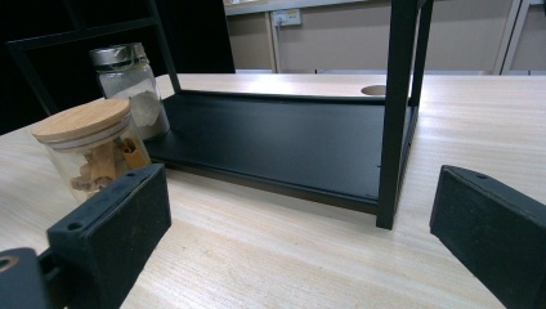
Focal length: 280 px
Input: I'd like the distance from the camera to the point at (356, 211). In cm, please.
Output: 24.8 centimetres.
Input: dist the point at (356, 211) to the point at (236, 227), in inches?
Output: 4.2 inches.
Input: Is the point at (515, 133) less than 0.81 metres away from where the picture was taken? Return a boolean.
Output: True
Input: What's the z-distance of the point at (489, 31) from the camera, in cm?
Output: 157.1 centimetres.
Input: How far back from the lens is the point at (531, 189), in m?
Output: 0.245 metres.
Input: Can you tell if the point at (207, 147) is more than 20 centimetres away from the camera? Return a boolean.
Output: True
